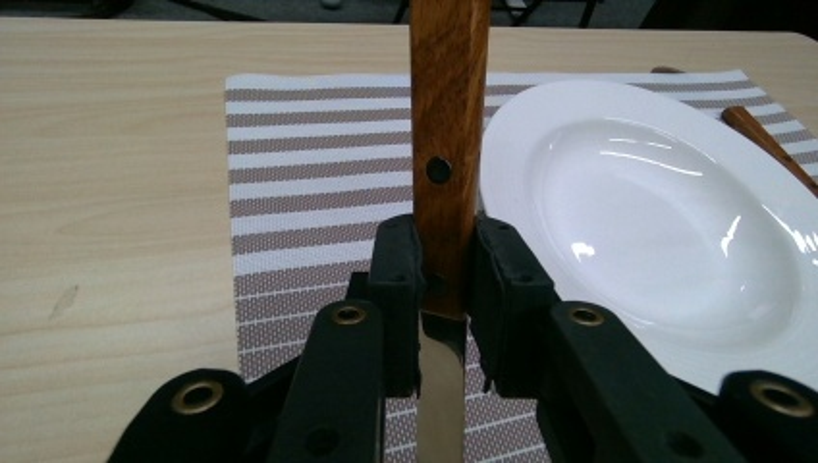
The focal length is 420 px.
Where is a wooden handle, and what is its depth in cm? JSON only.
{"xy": [450, 105], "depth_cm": 8.1}
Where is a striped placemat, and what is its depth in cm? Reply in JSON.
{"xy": [319, 157], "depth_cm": 24.9}
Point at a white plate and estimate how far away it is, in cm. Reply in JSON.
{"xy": [662, 217], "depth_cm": 25.5}
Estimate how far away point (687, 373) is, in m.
0.172
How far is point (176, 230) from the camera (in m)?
0.207
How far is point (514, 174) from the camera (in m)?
0.225
